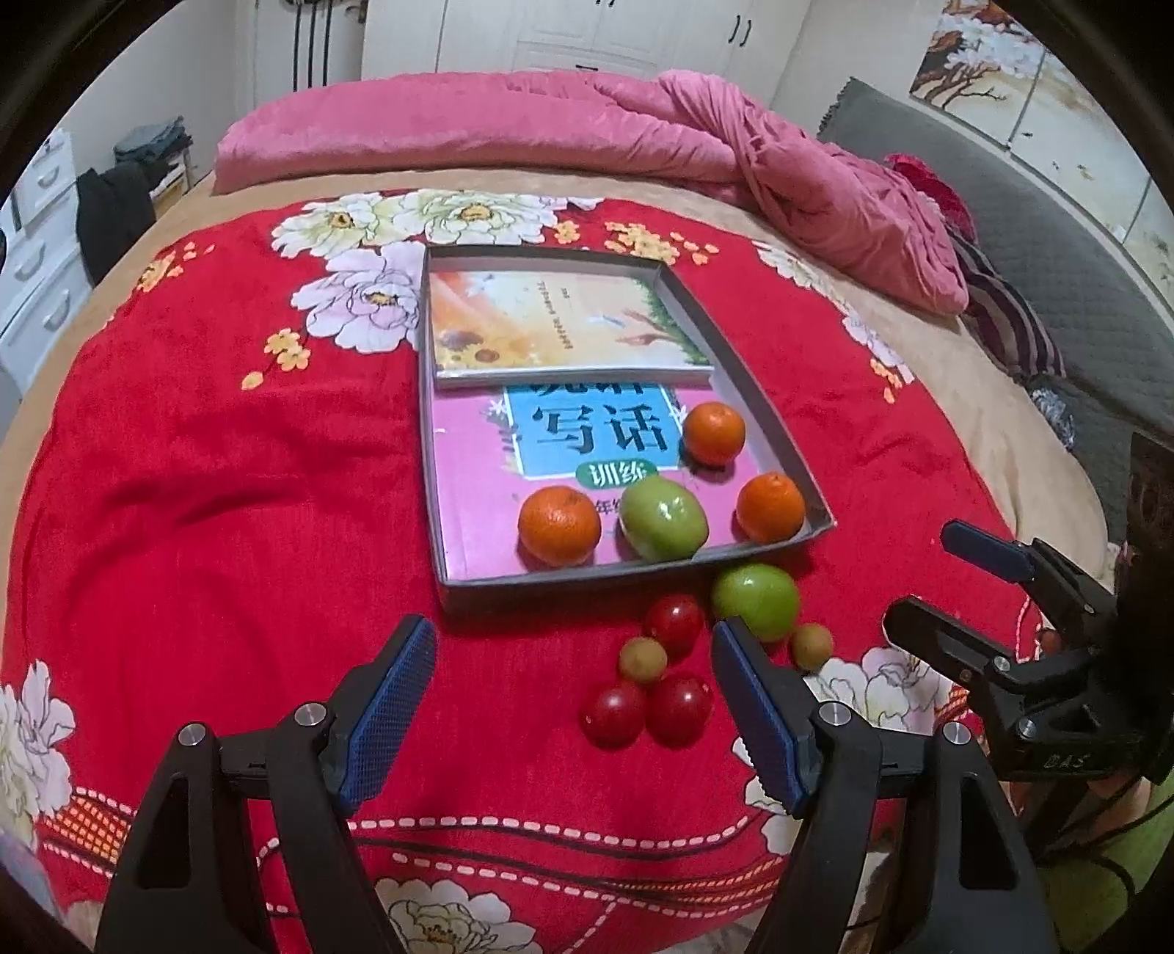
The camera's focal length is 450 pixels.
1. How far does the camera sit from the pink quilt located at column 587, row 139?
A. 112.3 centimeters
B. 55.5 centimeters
B. 55.5 centimeters
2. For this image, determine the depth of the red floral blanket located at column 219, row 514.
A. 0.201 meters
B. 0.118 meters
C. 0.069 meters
A. 0.201 meters
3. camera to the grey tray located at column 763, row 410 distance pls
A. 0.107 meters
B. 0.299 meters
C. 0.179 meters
B. 0.299 meters
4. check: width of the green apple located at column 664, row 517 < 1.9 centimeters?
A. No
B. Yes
A. No
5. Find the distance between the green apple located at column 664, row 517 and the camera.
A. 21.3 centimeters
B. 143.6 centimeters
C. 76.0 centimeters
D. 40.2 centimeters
A. 21.3 centimeters
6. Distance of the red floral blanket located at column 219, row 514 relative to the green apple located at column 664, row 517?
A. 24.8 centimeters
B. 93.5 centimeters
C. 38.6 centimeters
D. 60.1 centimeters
A. 24.8 centimeters
